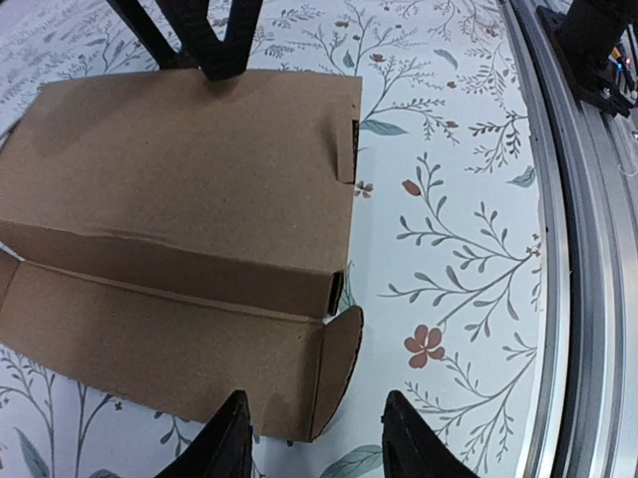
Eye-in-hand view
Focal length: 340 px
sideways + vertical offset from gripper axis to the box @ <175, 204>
1.8 inches left; 2.0 inches up.
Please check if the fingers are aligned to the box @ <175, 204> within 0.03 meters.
nope
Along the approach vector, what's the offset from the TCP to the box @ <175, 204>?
1.4 inches forward.
